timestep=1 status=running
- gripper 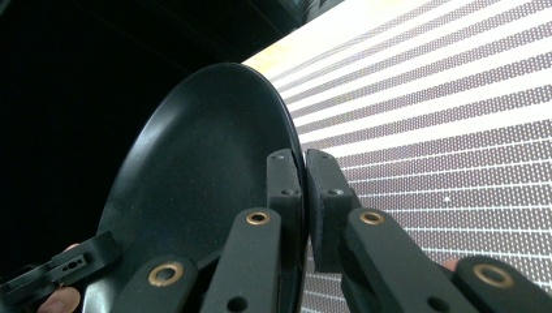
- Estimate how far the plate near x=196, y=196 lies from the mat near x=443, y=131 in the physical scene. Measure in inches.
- The mat near x=443, y=131 and the plate near x=196, y=196 are 7.0 inches apart.
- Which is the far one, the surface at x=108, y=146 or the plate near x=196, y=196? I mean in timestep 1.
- Between the surface at x=108, y=146 and the plate near x=196, y=196, the one lying at greater depth is the surface at x=108, y=146.
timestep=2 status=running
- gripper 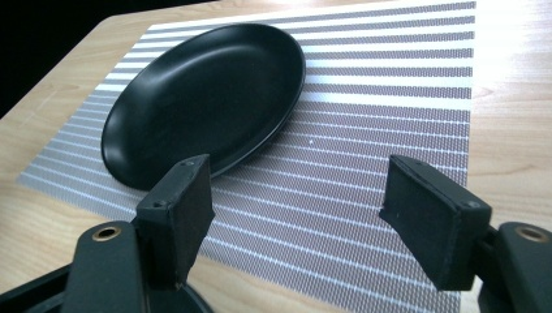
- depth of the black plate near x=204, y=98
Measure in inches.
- Looking through the camera, the black plate near x=204, y=98 is about 11.6 inches away.
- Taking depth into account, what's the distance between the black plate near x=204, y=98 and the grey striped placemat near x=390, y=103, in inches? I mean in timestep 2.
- Taking depth into account, the black plate near x=204, y=98 and the grey striped placemat near x=390, y=103 are 7.1 inches apart.
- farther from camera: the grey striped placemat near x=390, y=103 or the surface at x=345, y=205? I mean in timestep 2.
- From the camera's viewpoint, the farther of the grey striped placemat near x=390, y=103 and the surface at x=345, y=205 is the grey striped placemat near x=390, y=103.
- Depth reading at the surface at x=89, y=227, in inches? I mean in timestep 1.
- The camera sees the surface at x=89, y=227 at a depth of 45.1 inches.
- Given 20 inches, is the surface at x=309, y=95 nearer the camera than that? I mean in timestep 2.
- Yes.
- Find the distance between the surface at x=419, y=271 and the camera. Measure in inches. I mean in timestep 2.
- The range from the camera to the surface at x=419, y=271 is 6.1 inches.
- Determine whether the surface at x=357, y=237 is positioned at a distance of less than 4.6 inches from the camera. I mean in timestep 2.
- No.
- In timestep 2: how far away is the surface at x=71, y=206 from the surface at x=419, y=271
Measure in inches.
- The Euclidean distance from the surface at x=419, y=271 to the surface at x=71, y=206 measures 12.1 inches.
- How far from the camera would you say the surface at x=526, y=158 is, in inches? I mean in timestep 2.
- From where the picture was taken, the surface at x=526, y=158 is about 6.7 inches away.
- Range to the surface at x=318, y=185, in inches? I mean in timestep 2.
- The surface at x=318, y=185 is at a depth of 8.1 inches.
